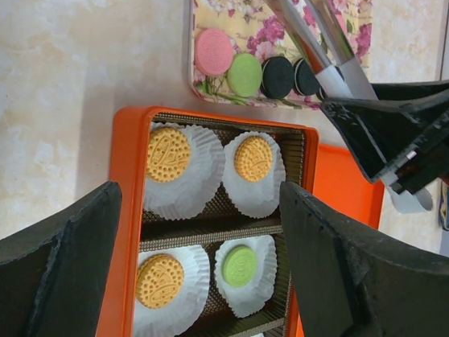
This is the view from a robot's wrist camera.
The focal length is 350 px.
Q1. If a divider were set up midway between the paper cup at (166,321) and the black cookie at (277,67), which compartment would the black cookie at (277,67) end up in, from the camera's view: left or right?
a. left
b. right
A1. b

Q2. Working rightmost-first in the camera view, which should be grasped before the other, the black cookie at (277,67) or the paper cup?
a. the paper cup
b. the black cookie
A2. b

